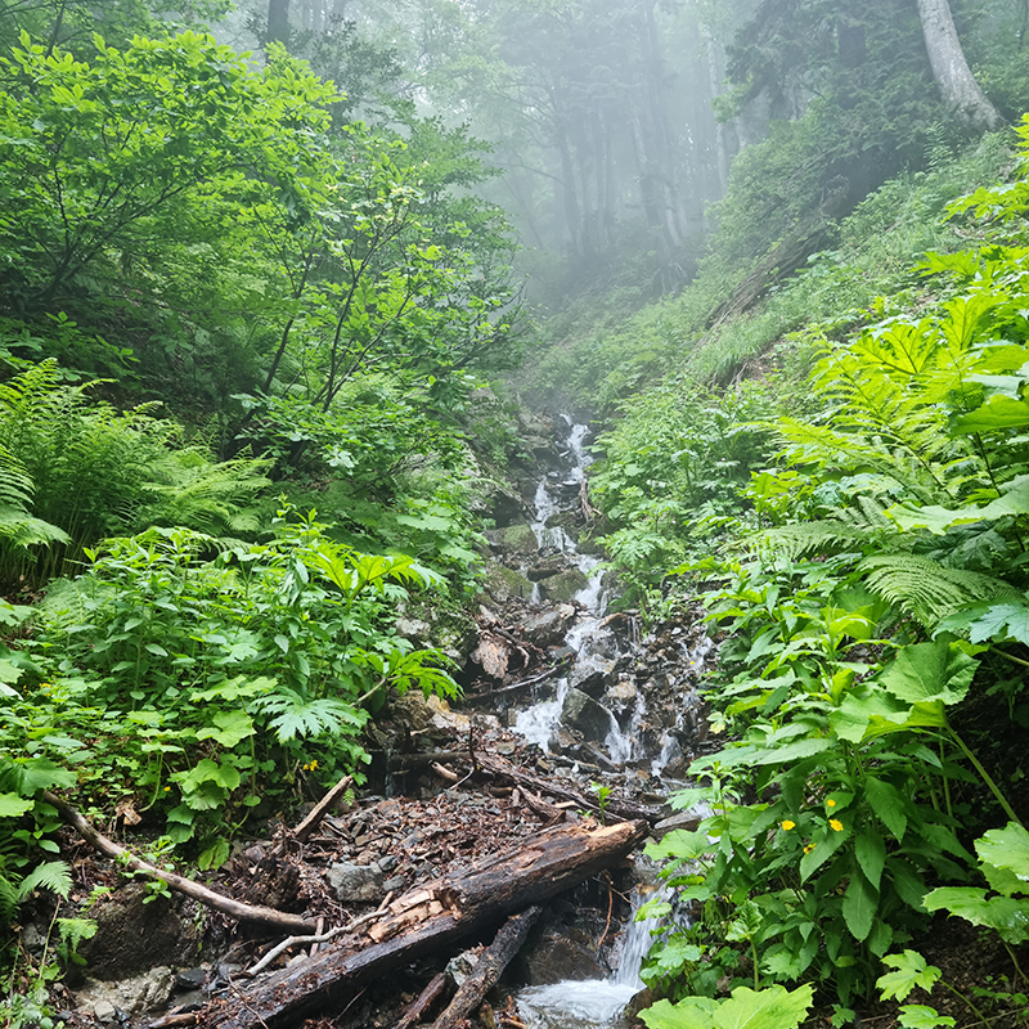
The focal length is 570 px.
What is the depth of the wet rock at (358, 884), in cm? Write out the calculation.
Opposite edges: (327, 879), (383, 879)
Actual span ≈ 30.6 cm
Span in pixels = 383 - 327 = 56 px
Distance = focal length · actual span / span in pixels = 570 · 30.6 / 56 = 311.5 cm
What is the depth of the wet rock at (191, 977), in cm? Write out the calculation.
Opposite edges: (175, 978), (206, 978)
Actual span ≈ 13.6 cm
Span in pixels = 206 - 175 = 31 px
Distance = focal length · actual span / span in pixels = 570 · 13.6 / 31 = 250.1 cm
